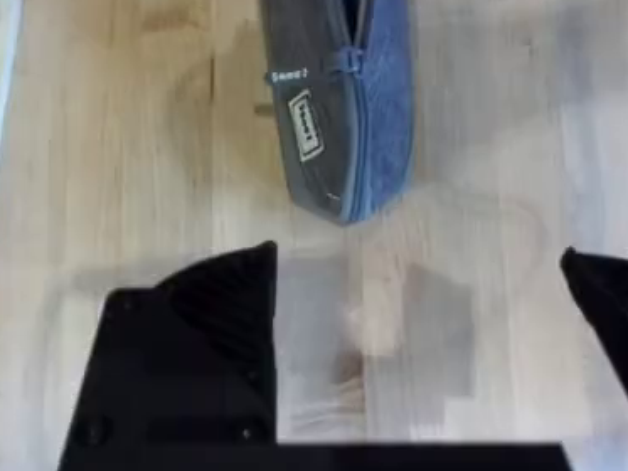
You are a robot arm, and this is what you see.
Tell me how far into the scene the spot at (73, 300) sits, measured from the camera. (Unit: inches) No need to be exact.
about 14 inches

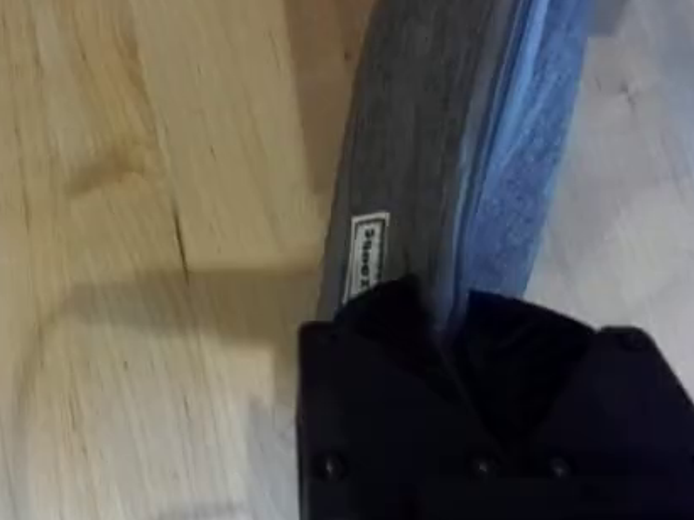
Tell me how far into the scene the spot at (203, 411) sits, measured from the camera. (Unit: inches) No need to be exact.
about 10 inches

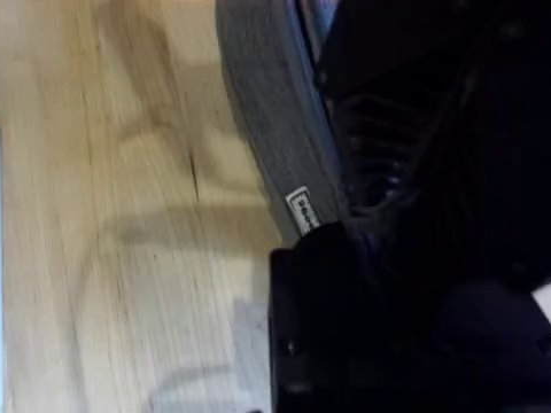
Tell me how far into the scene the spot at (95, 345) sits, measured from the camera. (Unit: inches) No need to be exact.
about 10 inches

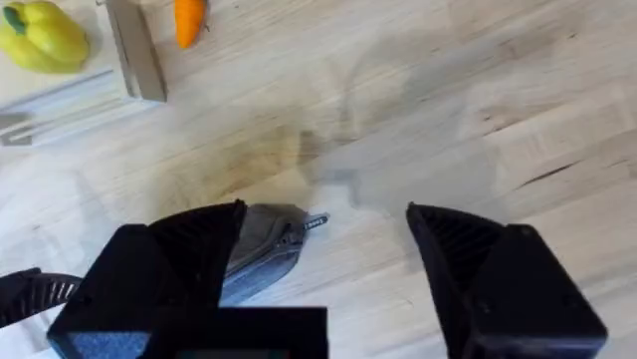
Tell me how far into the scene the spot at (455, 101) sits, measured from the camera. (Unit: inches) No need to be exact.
about 14 inches

